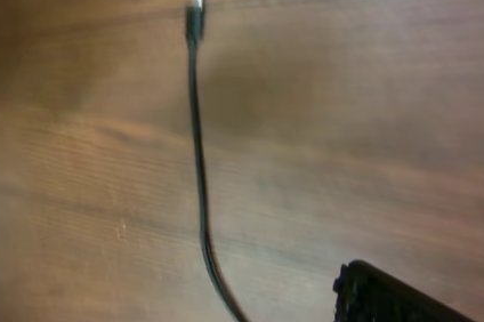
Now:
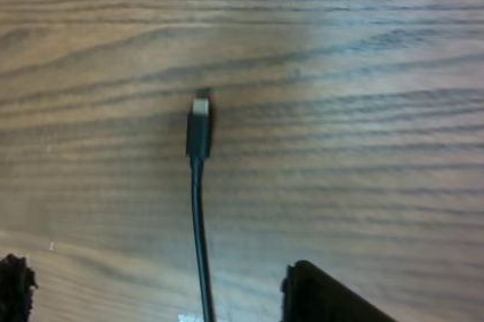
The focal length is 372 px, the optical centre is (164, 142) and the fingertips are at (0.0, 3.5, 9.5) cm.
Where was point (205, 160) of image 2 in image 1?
[199, 43]
